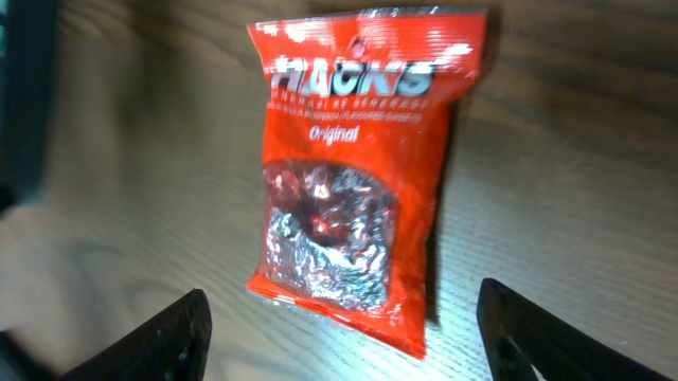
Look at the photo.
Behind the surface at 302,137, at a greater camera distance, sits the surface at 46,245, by 20.0 cm.
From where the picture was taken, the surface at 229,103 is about 23.7 cm away.
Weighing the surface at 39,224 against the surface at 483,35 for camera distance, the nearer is the surface at 483,35.
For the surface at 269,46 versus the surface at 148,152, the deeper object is the surface at 148,152.
